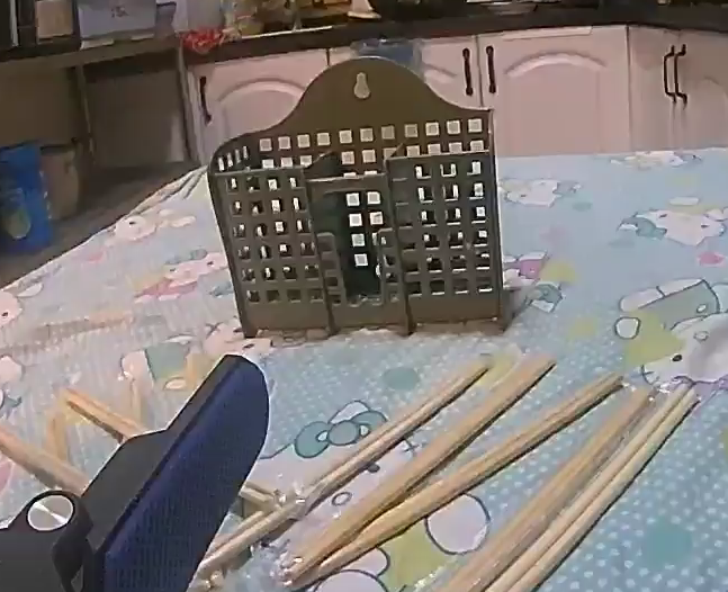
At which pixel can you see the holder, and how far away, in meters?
[361,213], 0.420 meters

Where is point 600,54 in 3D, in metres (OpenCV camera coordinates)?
(0.608, -0.631, 1.654)

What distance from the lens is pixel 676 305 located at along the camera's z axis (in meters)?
0.371

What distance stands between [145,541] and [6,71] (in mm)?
1285

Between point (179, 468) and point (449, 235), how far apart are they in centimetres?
32.3

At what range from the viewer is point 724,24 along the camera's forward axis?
37.18 inches

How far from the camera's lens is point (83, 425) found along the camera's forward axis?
1.179 feet

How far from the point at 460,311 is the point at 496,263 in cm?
3.7

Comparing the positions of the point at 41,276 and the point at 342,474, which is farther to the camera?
the point at 41,276

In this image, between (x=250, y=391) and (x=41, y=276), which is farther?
(x=41, y=276)

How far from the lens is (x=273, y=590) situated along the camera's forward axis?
0.239m

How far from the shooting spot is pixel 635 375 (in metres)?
0.331

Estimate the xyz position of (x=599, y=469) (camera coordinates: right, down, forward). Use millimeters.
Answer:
(93, 74, 268)

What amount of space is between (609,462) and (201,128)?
1809mm

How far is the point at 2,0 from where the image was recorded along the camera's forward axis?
1.091 meters

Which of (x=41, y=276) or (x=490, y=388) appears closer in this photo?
(x=490, y=388)

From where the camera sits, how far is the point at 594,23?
1635 mm

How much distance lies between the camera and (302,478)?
0.297m
